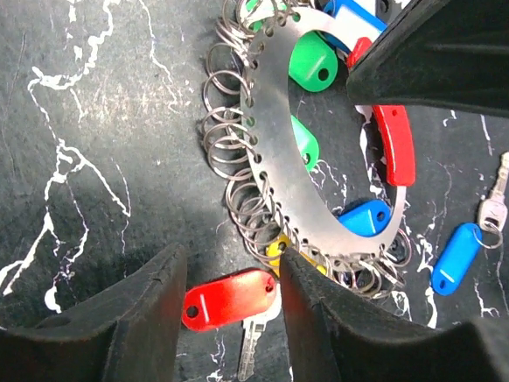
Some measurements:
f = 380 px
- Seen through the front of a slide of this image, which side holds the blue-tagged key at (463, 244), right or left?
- right
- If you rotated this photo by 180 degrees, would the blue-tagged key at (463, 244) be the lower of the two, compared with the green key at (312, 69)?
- no
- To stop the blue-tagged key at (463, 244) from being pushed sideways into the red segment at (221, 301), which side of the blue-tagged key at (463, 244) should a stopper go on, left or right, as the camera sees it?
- left
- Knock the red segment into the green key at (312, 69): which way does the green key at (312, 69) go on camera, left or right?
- right
